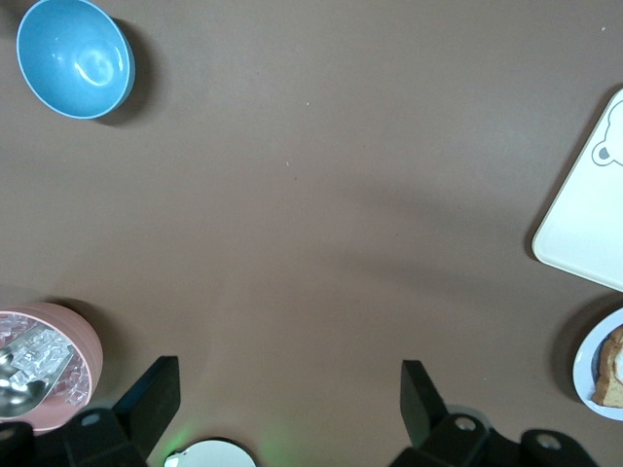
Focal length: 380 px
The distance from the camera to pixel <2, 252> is 57 cm.
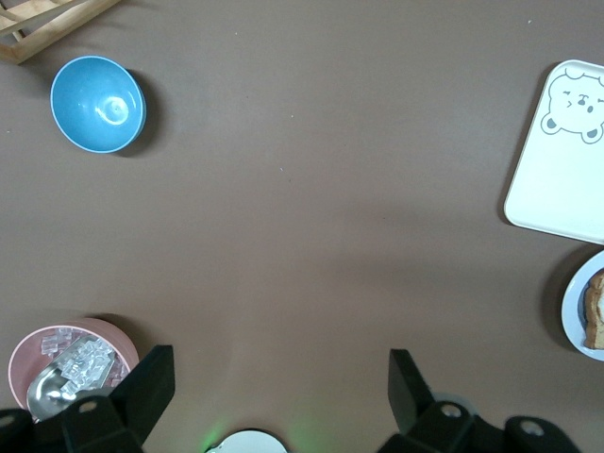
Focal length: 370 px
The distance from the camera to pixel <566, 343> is 67 cm.
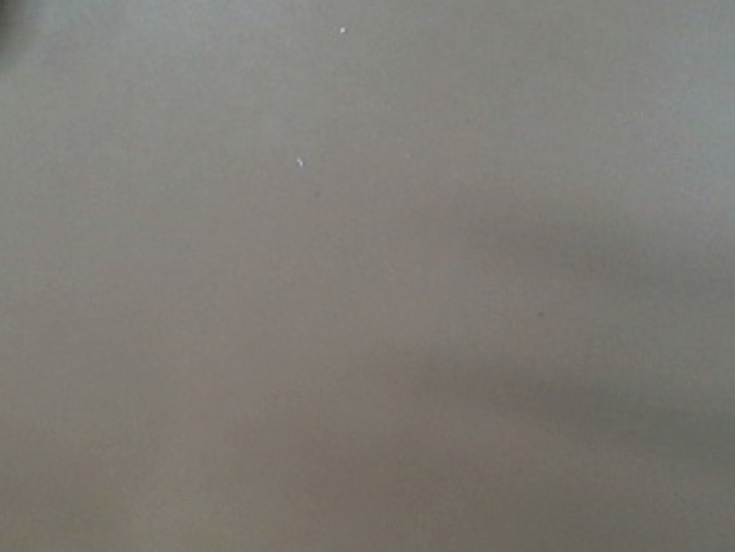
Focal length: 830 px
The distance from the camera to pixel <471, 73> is 53 cm.
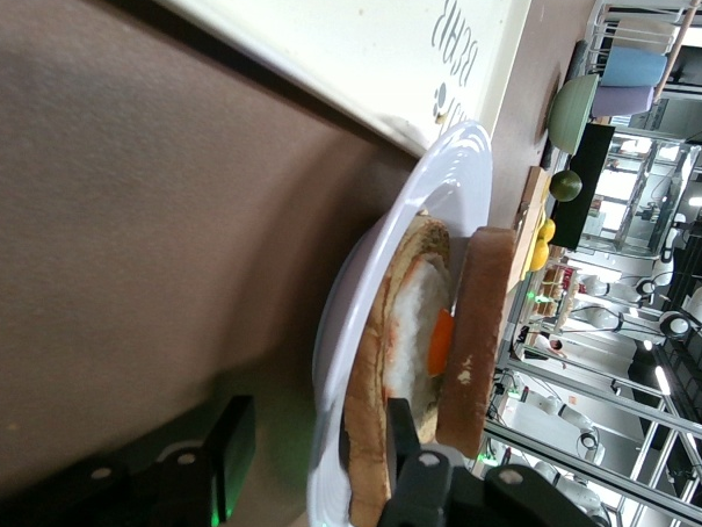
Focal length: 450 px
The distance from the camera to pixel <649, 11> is 96 cm.
